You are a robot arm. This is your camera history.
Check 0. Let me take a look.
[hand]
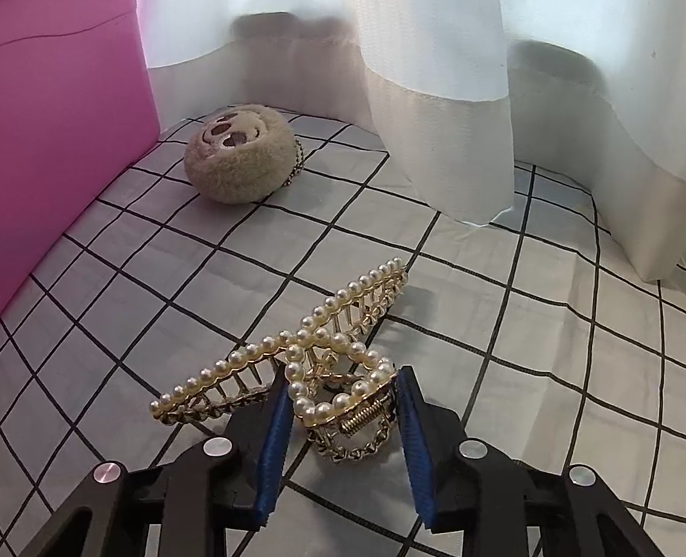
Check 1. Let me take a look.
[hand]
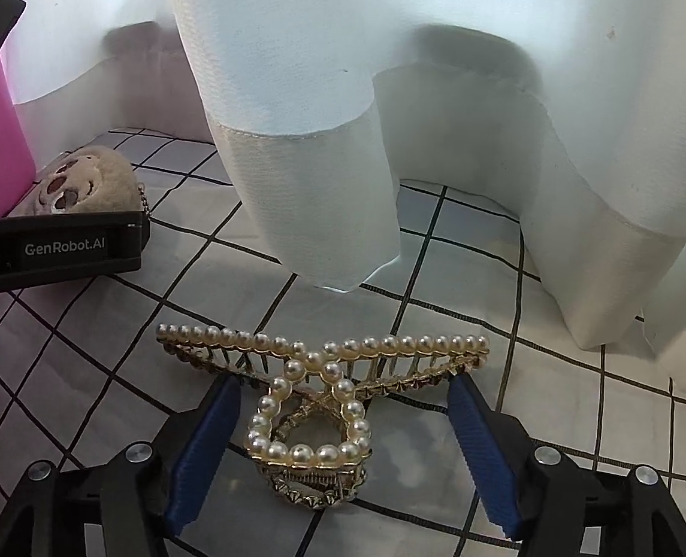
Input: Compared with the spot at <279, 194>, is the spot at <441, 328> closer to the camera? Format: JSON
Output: {"value": false}
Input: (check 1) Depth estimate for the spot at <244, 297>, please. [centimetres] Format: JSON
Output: {"value_cm": 15.0}
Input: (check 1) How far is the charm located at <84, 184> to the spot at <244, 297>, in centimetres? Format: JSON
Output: {"value_cm": 9.7}
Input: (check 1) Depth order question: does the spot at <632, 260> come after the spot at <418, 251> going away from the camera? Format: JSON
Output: {"value": false}
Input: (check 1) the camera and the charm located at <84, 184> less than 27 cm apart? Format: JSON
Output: {"value": true}
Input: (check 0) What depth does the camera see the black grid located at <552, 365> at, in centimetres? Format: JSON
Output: {"value_cm": 13.5}
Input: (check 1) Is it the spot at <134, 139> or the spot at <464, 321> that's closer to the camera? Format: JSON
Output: {"value": "spot at <464, 321>"}
